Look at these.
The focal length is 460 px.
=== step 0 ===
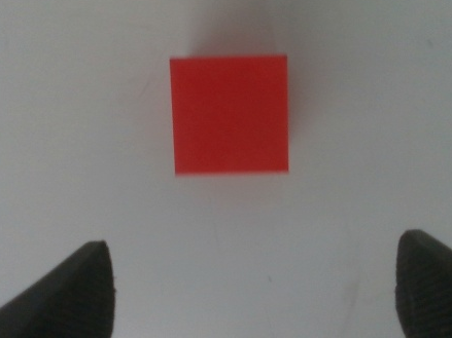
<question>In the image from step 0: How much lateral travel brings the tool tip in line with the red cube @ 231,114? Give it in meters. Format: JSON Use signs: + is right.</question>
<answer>{"right_m": -0.010}</answer>
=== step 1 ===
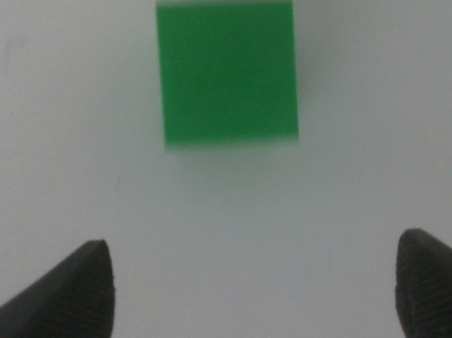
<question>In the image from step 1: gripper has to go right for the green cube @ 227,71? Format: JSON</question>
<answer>{"value": false}</answer>
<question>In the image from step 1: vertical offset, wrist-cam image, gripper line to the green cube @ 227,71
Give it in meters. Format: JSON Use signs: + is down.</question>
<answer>{"down_m": -0.037}</answer>
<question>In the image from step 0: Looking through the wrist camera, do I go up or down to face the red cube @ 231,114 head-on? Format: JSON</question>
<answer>{"value": "up"}</answer>
